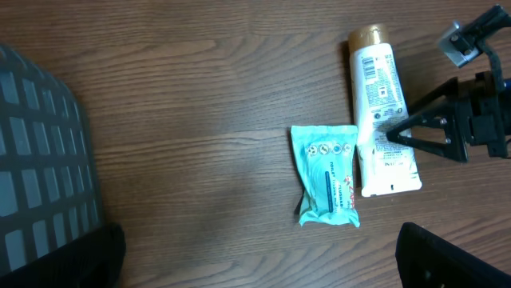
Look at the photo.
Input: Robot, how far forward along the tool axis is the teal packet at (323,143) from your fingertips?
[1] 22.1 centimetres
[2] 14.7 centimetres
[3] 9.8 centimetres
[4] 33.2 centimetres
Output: [1] 22.1 centimetres
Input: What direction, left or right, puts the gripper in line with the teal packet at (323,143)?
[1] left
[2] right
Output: [2] right
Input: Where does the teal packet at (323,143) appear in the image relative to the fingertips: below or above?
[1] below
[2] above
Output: [2] above
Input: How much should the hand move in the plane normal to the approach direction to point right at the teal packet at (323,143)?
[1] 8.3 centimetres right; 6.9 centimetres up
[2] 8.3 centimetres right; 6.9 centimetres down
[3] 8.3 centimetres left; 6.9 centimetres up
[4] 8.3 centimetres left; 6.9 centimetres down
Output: [2] 8.3 centimetres right; 6.9 centimetres down
